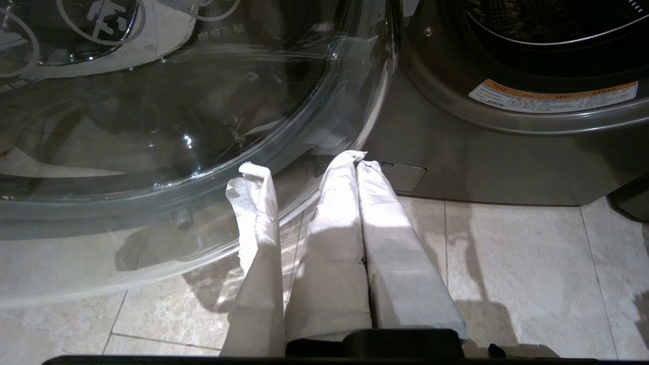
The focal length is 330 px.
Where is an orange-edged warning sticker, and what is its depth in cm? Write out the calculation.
Pixel: (505, 98)
Endpoints: (469, 95), (634, 98)
Size in the image = √((634 − 469)² + (98 − 95)²) = 165 px
True size ≈ 24.5 cm
Depth = focal length × true size / size in the image = 330 × 24.5 / 165 = 49.0 cm
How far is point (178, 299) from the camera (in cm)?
68.7
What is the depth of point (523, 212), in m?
0.78
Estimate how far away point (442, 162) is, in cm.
63.9
